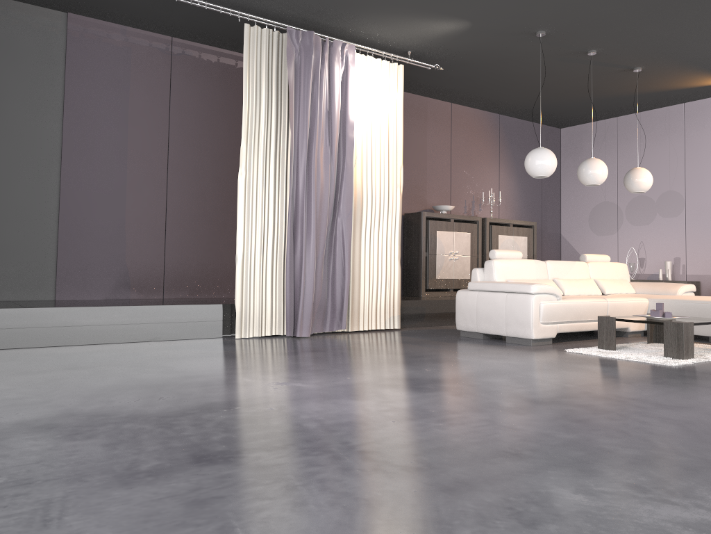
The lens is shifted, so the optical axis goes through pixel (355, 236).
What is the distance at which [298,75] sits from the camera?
227 inches

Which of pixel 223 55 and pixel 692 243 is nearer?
pixel 223 55

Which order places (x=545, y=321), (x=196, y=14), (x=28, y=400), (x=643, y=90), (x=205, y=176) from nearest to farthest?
(x=28, y=400) → (x=545, y=321) → (x=196, y=14) → (x=205, y=176) → (x=643, y=90)

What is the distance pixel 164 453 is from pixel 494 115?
26.4ft

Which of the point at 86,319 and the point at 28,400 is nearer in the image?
the point at 28,400

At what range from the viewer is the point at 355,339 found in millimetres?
5540

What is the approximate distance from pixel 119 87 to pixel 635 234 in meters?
7.20

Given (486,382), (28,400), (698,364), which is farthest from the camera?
(698,364)

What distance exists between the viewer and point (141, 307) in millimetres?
5112

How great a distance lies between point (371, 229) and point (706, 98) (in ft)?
17.1

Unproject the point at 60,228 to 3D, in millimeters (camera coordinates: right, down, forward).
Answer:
(-2731, -76, 5699)

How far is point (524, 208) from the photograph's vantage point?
31.3 ft

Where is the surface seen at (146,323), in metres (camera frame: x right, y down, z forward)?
(-1.74, 0.73, 5.14)

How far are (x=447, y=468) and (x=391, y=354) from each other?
263 cm

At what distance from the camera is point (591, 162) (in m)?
6.40

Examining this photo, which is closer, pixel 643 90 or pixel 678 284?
pixel 678 284

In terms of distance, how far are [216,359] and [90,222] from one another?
97.0 inches

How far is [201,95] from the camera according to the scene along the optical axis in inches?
257

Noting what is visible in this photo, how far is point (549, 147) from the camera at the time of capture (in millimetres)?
9940

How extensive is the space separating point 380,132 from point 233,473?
497cm

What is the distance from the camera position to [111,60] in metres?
6.01

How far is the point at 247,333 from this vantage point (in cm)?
548

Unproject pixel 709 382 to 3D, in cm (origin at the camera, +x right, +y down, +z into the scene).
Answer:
(209, 86, 362)
